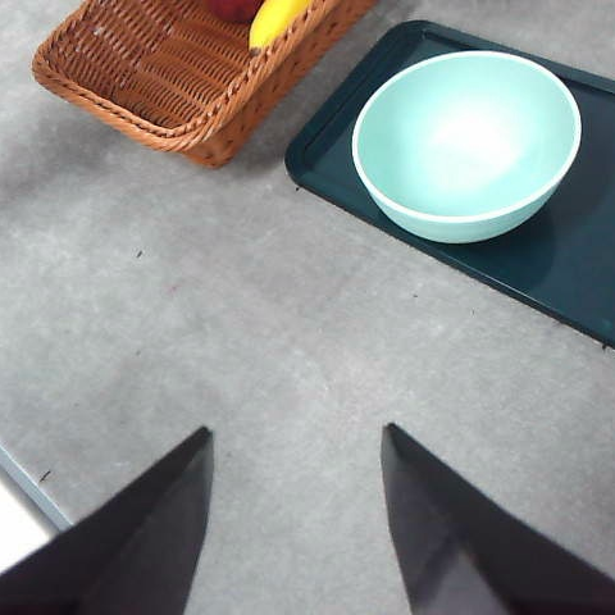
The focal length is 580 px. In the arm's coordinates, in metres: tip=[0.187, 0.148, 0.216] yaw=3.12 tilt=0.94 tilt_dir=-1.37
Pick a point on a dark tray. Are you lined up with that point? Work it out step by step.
Dark tray: at (601, 262)
Where the gripper would land if it went straight down: (406, 562)
Error right in the image: about 0.123 m
Error up in the image: about 0.150 m
Image right, in the arm's axes = (cos(yaw), sin(yaw)) = (cos(3.12), sin(3.12)) = (-1.000, 0.022)
Image up, in the arm's axes = (-sin(yaw), cos(yaw)) = (-0.022, -1.000)
Move = error right * image right + error up * image up = 0.123 * (-1.000, 0.022) + 0.150 * (-0.022, -1.000) = (-0.126, -0.147) m
New position = tip + move = (0.187, 0.148) + (-0.126, -0.147) = (0.061, 0.001) m
Distance to move = sqrt((-0.126)^2 + (-0.147)^2) = 0.194 m
Lined up (within 0.02 m)? 0.194 >= 0.02, so no
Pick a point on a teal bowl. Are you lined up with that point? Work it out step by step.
Teal bowl: at (468, 140)
Where the gripper would land if it went straight down: (406, 562)
Error right in the image: about 0.065 m
Error up in the image: about 0.244 m
Image right, in the arm's axes = (cos(yaw), sin(yaw)) = (cos(3.12), sin(3.12)) = (-1.000, 0.022)
Image up, in the arm's axes = (-sin(yaw), cos(yaw)) = (-0.022, -1.000)
Move = error right * image right + error up * image up = 0.065 * (-1.000, 0.022) + 0.244 * (-0.022, -1.000) = (-0.070, -0.243) m
New position = tip + move = (0.187, 0.148) + (-0.070, -0.243) = (0.117, -0.095) m
Distance to move = sqrt((-0.070)^2 + (-0.243)^2) = 0.253 m
Lined up (within 0.02 m)? 0.253 >= 0.02, so no
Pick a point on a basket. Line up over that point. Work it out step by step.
Basket: at (160, 69)
Where the gripper would land if it went straight down: (406, 562)
Error right in the image: about -0.163 m
Error up in the image: about 0.377 m
Image right, in the arm's axes = (cos(yaw), sin(yaw)) = (cos(3.12), sin(3.12)) = (-1.000, 0.022)
Image up, in the arm's axes = (-sin(yaw), cos(yaw)) = (-0.022, -1.000)
Move = error right * image right + error up * image up = -0.163 * (-1.000, 0.022) + 0.377 * (-0.022, -1.000) = (0.155, -0.381) m
New position = tip + move = (0.187, 0.148) + (0.155, -0.381) = (0.342, -0.233) m
Distance to move = sqrt(0.155^2 + (-0.381)^2) = 0.411 m
Lined up before moving (within 0.02 m)? 0.411 >= 0.02, so no
